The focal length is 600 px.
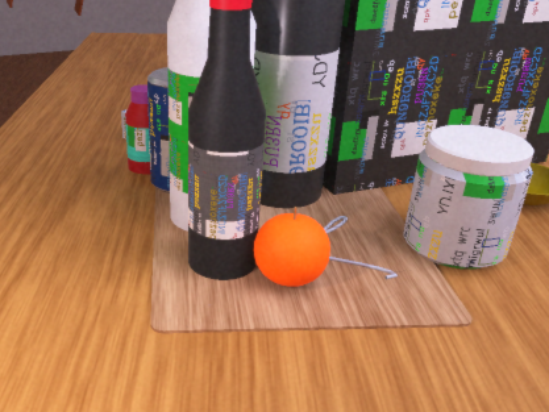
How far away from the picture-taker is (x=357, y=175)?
0.664 m

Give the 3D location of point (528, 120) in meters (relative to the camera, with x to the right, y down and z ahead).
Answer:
(0.284, -0.096, 0.735)

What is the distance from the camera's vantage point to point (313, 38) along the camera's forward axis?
553 mm

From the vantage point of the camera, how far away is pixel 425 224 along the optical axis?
0.541 metres

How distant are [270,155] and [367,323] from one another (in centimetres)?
20.8

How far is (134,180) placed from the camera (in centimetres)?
66.8

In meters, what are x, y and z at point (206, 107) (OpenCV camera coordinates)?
(-0.052, -0.072, 0.441)

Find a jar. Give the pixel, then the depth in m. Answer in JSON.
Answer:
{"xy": [468, 195], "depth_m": 0.511}

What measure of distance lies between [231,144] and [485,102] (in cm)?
36.3

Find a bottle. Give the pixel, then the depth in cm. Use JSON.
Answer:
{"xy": [225, 141], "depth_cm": 44.6}

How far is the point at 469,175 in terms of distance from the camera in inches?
19.99

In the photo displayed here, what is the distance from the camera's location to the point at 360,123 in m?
0.634

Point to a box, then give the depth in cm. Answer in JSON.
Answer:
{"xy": [450, 69], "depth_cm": 65.3}

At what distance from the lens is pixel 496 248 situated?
53.7 cm

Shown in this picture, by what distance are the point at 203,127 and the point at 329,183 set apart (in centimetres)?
24.9

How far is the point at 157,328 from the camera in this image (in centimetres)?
43.9
